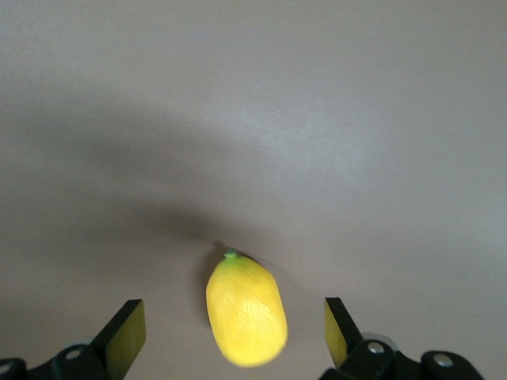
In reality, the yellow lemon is 2.2 in wide.
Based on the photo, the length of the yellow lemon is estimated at 3.4 in.
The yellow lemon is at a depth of 8.5 in.
